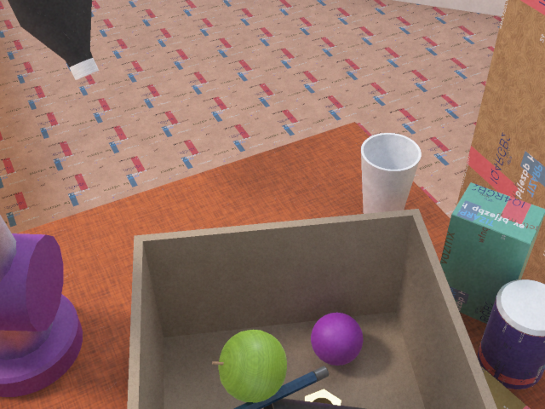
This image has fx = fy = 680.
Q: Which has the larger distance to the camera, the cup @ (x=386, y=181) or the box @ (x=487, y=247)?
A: cup
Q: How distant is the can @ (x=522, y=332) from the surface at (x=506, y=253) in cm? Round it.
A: 9
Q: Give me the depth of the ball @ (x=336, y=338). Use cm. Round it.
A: 74
